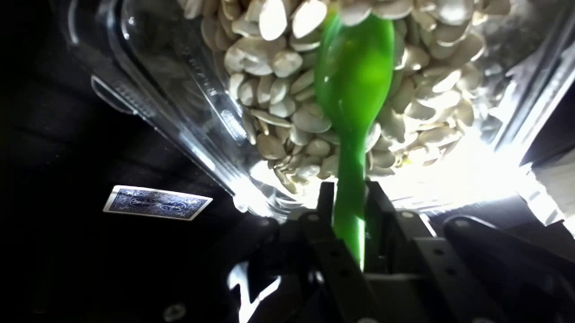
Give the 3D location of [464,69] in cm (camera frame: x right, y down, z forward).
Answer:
(7.4, -4.0, 13.9)

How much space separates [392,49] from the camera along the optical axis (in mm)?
132

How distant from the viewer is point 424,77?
0.485ft

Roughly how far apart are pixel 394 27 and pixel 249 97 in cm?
6.7

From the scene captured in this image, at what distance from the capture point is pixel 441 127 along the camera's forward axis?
0.176 meters

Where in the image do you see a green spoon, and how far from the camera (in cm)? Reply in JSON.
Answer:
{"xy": [355, 76], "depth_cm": 13.4}

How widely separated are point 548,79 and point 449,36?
3.9 cm

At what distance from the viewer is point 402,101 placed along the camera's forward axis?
15.9cm

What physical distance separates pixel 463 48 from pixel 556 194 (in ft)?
0.626

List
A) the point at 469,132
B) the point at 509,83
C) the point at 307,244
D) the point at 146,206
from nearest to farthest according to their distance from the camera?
the point at 307,244 → the point at 509,83 → the point at 469,132 → the point at 146,206

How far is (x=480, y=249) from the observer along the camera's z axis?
0.357 feet

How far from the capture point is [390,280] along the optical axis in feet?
0.309

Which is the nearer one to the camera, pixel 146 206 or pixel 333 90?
pixel 333 90

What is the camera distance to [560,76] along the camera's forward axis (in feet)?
0.380

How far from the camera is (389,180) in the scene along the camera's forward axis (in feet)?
0.678

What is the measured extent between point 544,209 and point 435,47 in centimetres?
31.4

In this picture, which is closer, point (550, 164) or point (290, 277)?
point (290, 277)

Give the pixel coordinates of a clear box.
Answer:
(173, 125)

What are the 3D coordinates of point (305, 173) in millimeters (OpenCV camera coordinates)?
(9, 5, 188)
